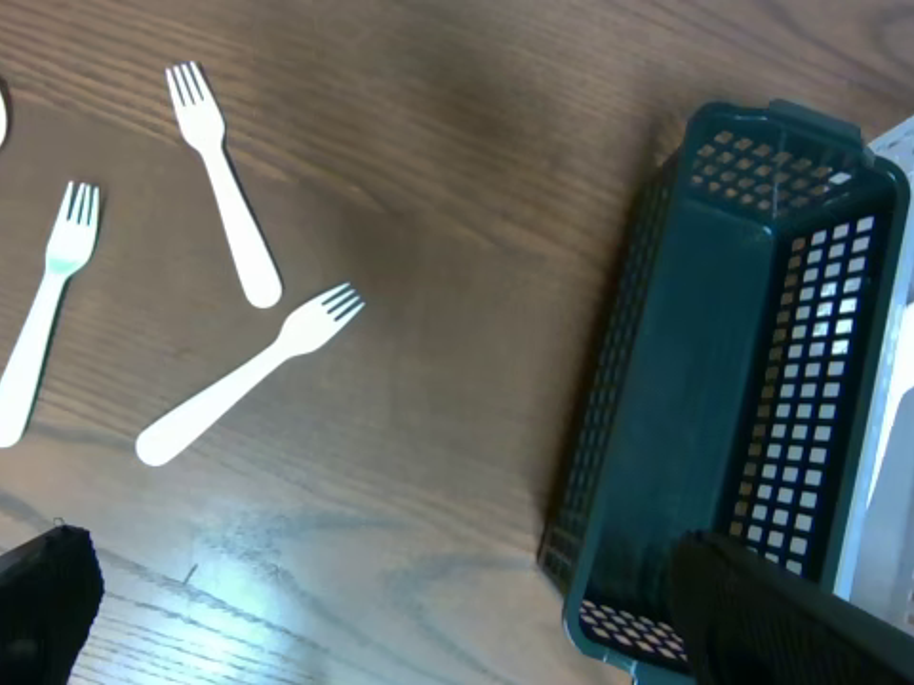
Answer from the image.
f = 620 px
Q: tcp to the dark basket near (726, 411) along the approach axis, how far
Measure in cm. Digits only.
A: 26.7
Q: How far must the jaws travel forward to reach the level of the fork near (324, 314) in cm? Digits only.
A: 27.7
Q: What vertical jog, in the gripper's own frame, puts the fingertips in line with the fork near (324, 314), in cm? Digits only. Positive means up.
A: -7.9
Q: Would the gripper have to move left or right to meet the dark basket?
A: right
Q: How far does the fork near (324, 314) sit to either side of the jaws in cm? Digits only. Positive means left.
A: +3.3
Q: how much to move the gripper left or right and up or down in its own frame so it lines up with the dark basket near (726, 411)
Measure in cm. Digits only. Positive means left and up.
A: [-22.5, -14.2]
